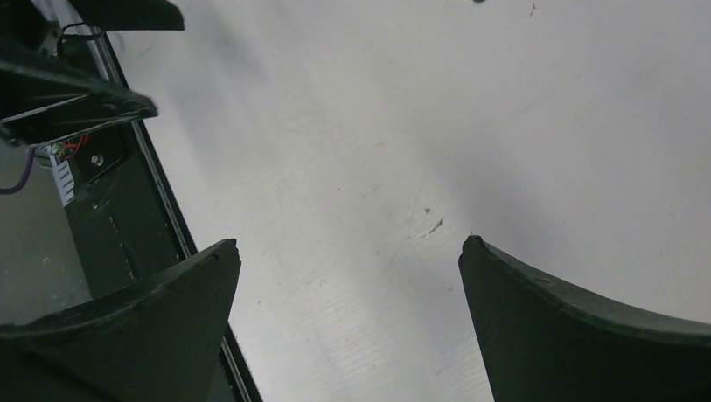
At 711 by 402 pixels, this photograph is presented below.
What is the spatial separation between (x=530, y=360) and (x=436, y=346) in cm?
25.5

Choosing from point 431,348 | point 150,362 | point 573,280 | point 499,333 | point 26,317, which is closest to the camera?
point 150,362

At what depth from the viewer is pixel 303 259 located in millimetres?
373

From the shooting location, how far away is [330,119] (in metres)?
0.383

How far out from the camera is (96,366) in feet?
0.214

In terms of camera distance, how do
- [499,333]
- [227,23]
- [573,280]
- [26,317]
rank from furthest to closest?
[26,317] > [227,23] > [573,280] > [499,333]

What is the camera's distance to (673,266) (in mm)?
289

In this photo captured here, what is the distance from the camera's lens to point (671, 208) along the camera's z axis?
0.294 metres

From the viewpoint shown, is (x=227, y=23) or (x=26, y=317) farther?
(x=26, y=317)

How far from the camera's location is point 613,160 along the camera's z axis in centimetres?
30.9

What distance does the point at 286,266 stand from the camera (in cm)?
37.7

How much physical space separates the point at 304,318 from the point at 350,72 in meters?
0.249

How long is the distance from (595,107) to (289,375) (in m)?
0.365

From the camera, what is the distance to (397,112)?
14.34 inches

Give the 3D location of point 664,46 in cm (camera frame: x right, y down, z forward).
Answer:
(25.3, -12.6, 30.8)

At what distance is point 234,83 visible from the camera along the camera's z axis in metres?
0.420

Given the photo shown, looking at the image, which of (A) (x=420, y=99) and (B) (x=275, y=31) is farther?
(B) (x=275, y=31)

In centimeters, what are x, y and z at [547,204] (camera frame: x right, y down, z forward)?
(16.2, 0.3, 31.9)

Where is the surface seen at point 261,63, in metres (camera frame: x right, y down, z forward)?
(-0.104, -0.152, 0.414)

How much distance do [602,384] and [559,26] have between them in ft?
1.159

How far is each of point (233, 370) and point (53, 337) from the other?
0.367m

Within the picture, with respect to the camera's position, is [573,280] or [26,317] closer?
[573,280]

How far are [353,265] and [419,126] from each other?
145 millimetres
